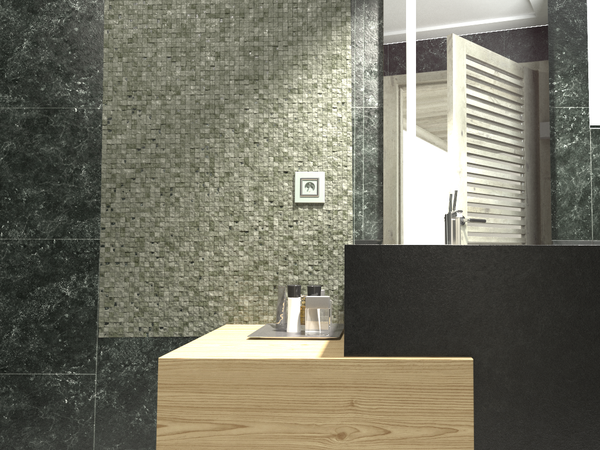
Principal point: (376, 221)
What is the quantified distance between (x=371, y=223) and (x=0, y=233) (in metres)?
1.54

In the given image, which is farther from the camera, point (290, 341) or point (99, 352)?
point (99, 352)

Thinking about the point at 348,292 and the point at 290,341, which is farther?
the point at 290,341

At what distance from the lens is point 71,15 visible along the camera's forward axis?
217 cm

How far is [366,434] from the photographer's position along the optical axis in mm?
1438

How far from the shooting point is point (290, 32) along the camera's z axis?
7.07 feet

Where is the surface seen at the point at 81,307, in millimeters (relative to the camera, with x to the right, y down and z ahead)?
(-1213, 353, 2100)

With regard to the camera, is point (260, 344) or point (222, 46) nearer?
point (260, 344)

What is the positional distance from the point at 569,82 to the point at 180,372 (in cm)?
183

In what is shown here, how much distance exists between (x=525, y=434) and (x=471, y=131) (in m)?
1.16

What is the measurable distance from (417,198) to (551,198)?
22.0 inches

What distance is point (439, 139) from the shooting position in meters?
2.08

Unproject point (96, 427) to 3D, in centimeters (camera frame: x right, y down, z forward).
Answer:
(-114, 84, 208)

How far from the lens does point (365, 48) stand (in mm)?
2152

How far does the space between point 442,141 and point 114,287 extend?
1469mm

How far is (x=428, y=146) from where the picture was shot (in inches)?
81.9

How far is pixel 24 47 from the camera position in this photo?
216cm

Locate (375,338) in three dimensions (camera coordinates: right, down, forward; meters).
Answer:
(0.00, 0.34, 1.48)

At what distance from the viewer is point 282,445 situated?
1.44 meters

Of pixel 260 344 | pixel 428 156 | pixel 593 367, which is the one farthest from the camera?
pixel 428 156

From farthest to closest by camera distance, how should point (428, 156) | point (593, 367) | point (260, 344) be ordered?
1. point (428, 156)
2. point (260, 344)
3. point (593, 367)

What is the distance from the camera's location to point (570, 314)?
1477 mm

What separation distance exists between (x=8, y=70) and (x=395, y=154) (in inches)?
65.7
